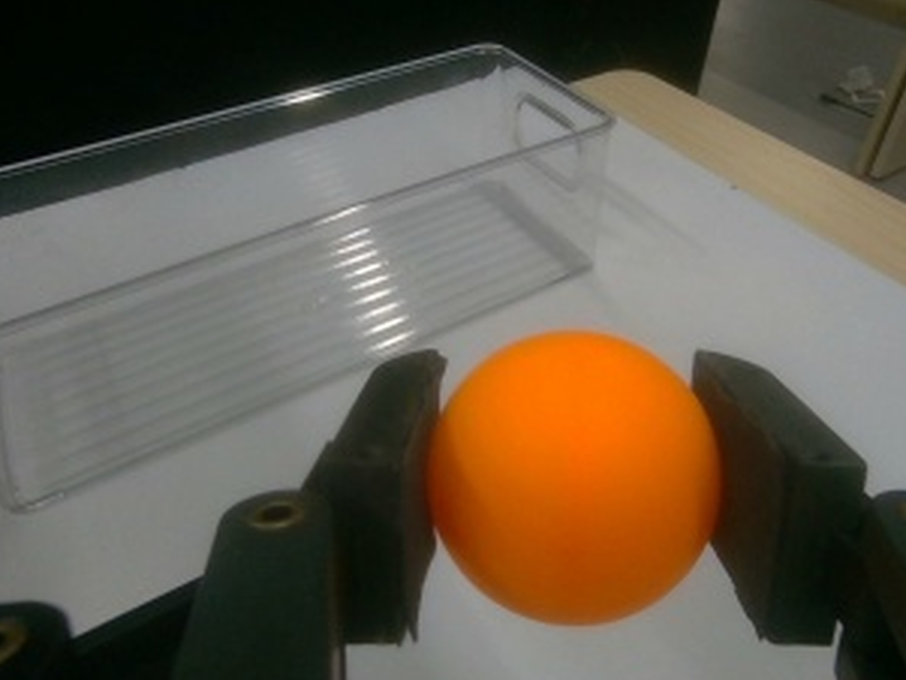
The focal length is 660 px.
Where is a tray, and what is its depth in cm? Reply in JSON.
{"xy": [133, 284], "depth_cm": 19.4}
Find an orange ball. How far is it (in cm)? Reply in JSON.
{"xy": [573, 455], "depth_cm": 7.5}
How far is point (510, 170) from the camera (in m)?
0.24
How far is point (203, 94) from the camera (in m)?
0.99
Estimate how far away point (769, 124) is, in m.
1.85
